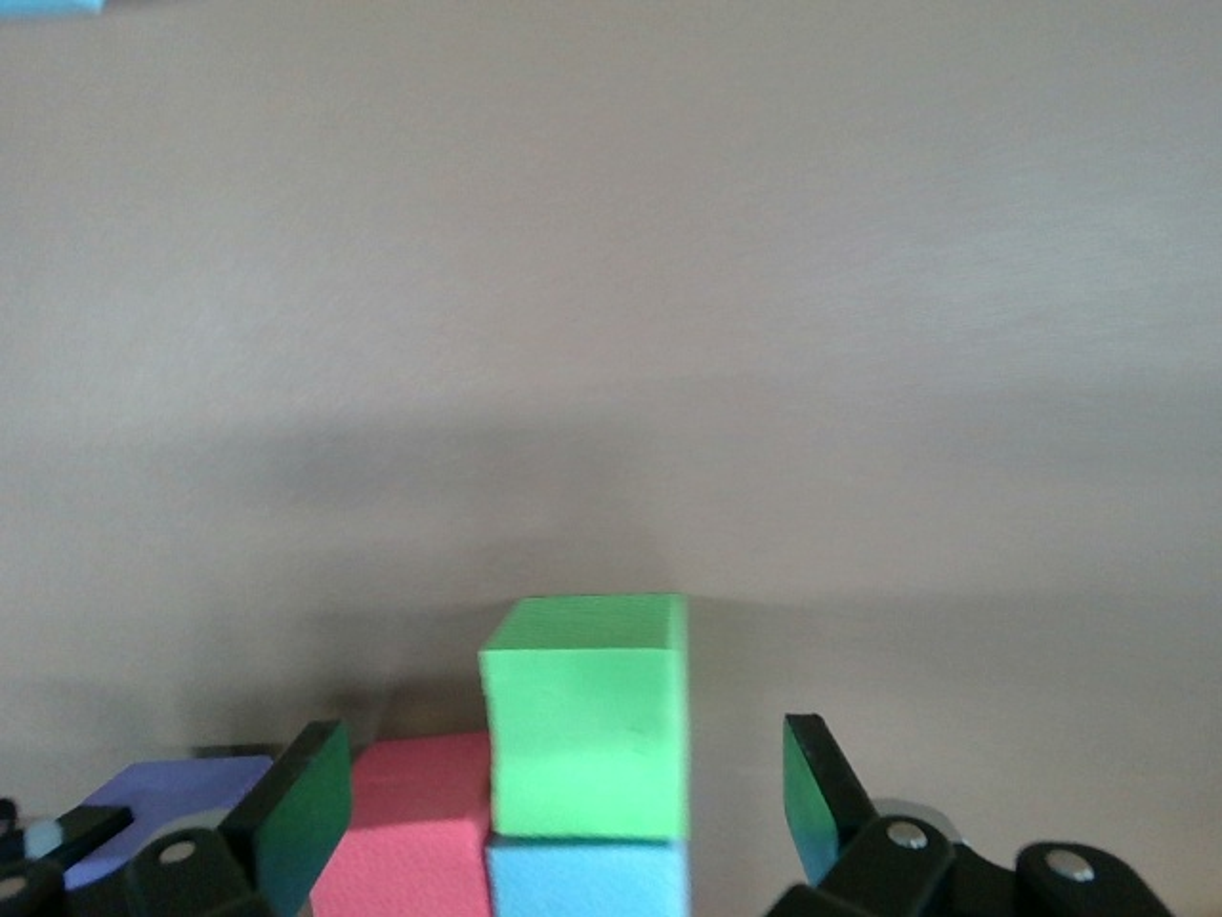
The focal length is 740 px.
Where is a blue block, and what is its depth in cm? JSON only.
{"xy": [583, 879], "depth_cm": 22.7}
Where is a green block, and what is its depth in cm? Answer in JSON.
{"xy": [587, 711], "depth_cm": 22.1}
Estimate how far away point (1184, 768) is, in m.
0.262
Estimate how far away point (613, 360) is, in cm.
26.5
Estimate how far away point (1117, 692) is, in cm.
26.1
